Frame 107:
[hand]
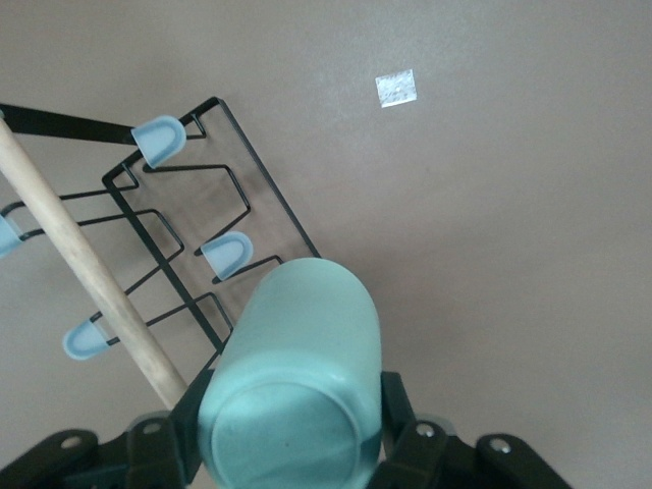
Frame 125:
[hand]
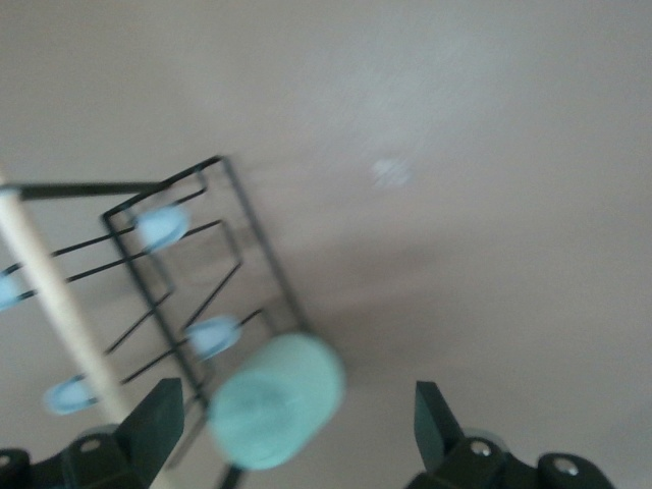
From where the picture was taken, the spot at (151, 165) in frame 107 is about 22.4 cm away.
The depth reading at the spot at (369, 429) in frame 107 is 11.5 cm.
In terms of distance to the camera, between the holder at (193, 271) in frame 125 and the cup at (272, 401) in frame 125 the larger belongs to the holder.
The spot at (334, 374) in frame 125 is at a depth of 34.0 cm.
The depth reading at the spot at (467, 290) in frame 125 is 35.5 cm.
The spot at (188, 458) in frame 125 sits 41.2 cm from the camera.
